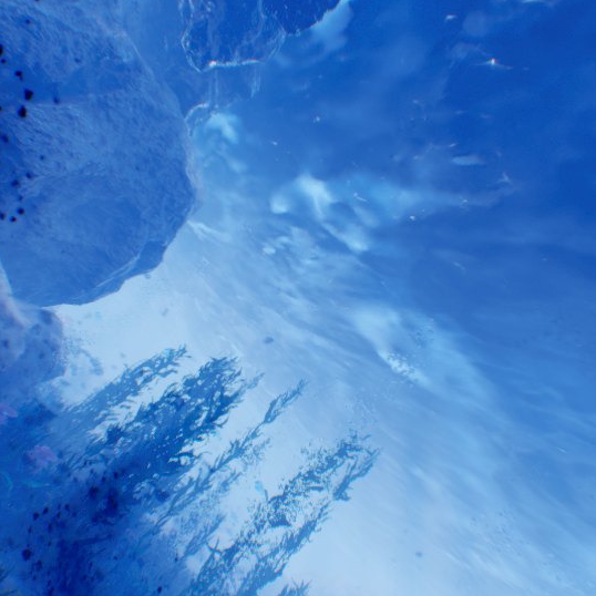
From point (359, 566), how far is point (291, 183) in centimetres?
5746

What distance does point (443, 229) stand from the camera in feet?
34.5

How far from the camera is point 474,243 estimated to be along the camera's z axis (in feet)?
33.0

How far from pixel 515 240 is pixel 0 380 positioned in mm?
14409

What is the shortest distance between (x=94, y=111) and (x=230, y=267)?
1374 centimetres

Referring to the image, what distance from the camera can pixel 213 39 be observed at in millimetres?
9396

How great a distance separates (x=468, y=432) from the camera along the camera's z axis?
14906 millimetres

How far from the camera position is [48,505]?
863cm

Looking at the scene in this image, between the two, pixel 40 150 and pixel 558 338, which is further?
pixel 558 338

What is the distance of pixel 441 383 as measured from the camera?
14.4m

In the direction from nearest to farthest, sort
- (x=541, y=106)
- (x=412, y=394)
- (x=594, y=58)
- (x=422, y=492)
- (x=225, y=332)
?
(x=594, y=58)
(x=541, y=106)
(x=412, y=394)
(x=422, y=492)
(x=225, y=332)

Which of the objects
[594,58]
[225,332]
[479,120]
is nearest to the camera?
[594,58]

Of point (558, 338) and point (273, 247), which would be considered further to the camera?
point (273, 247)

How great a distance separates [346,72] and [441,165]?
367 centimetres

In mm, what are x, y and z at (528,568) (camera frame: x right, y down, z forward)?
(11606, 13646, 17454)

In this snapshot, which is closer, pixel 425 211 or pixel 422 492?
pixel 425 211

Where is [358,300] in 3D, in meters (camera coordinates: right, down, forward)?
(2.58, 0.15, 15.28)

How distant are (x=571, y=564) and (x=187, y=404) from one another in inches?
691

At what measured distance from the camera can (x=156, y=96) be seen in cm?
1069

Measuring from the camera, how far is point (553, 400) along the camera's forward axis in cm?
1101

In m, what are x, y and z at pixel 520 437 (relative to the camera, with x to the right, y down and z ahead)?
(8.10, 5.10, 12.89)

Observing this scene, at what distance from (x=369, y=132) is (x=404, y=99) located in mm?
1417

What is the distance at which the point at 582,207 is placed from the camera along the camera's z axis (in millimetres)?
7845
